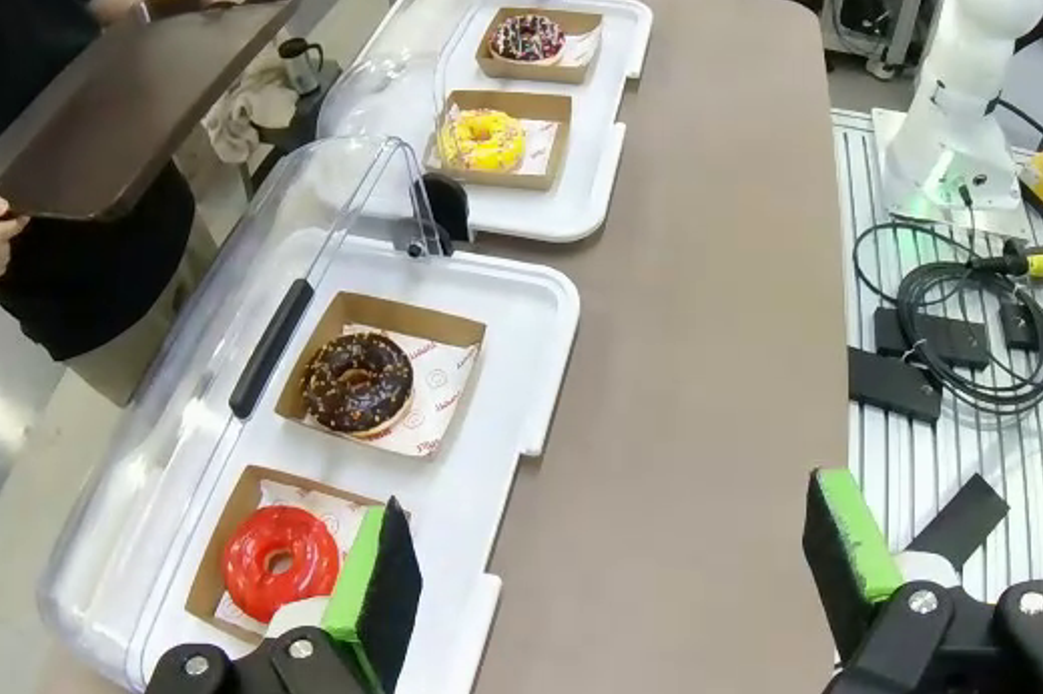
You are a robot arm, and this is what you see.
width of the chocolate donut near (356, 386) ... 9 centimeters
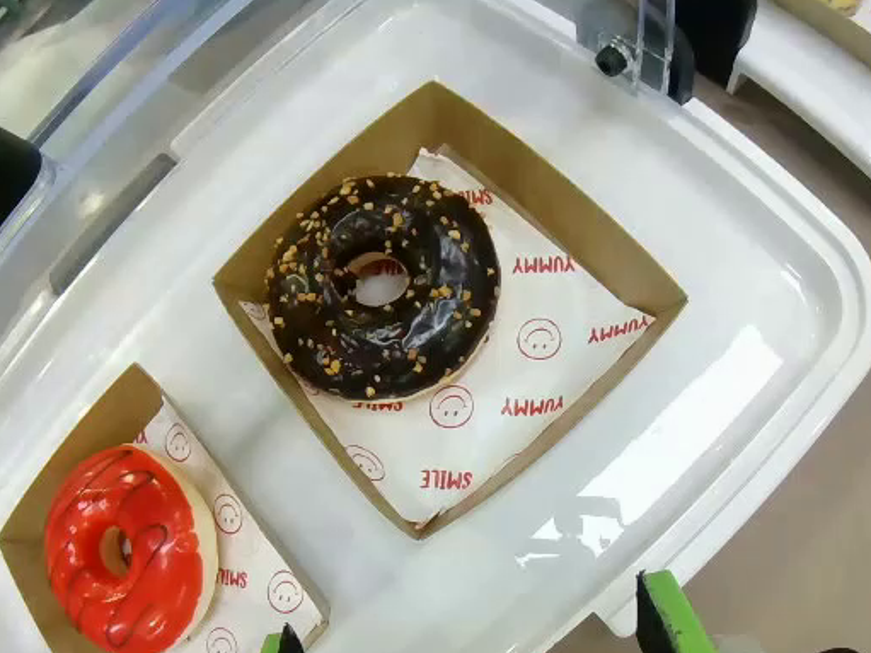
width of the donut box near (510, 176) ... 14 centimeters
